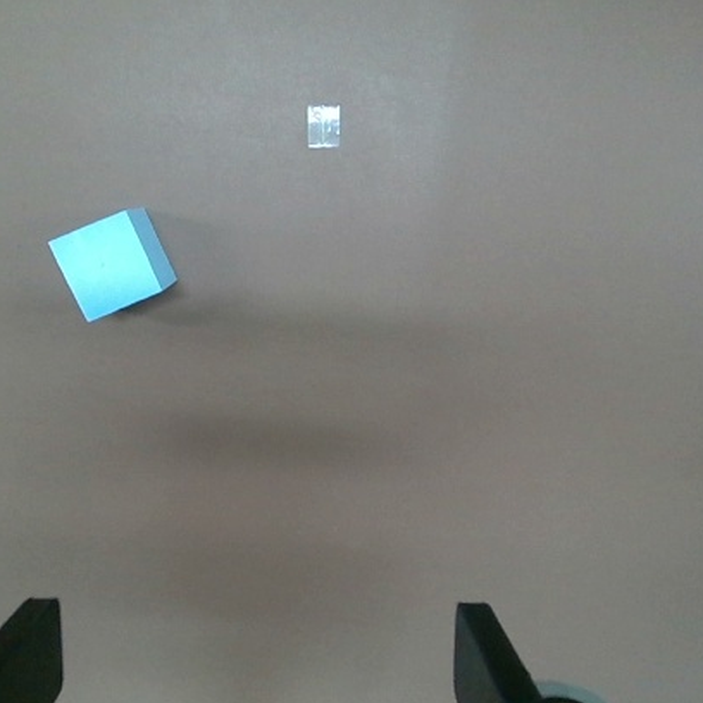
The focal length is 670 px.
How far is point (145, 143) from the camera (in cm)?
50.0
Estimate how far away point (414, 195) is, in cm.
51.3
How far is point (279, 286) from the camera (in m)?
0.53
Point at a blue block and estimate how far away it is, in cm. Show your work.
Pixel: (112, 266)
Endpoints: (67, 284), (160, 243)
Apparent span = sqrt((160 - 67)**2 + (284 - 243)**2) = 102 px
Real span ~ 7.3 cm
Distance from the camera = focal length * real span / apparent span = 670 * 7.3 / 102 = 48.0 cm
